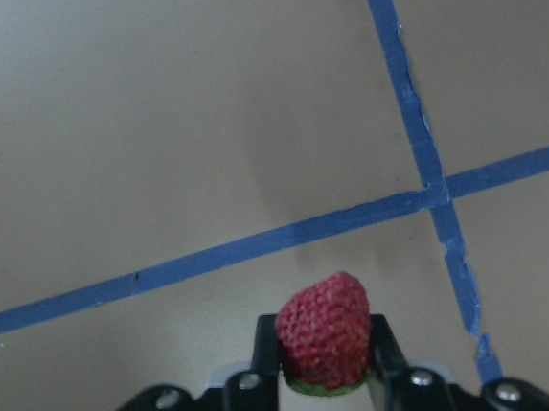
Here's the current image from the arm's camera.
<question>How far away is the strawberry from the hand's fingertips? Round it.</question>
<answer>I'd put it at 0.03 m.</answer>
